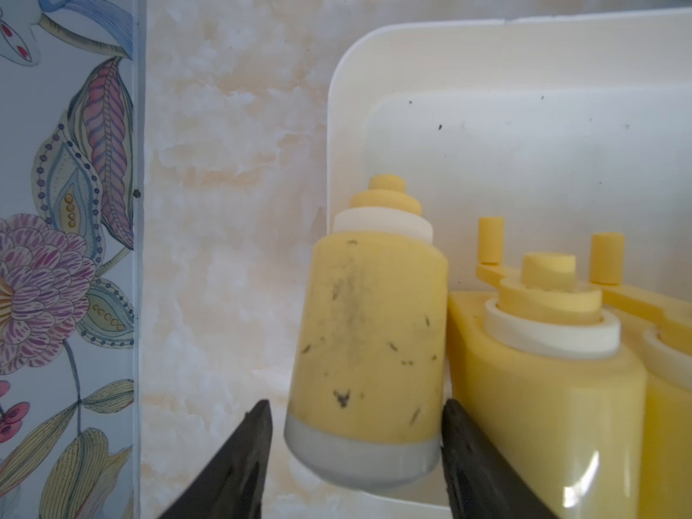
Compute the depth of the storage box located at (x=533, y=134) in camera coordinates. I'd estimate 13.7 cm.
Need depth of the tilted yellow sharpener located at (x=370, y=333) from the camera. Depth: 8.2 cm.
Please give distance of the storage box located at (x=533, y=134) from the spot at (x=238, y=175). approx 15.9 cm
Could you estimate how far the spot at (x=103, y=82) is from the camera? Maybe 21.9 cm.
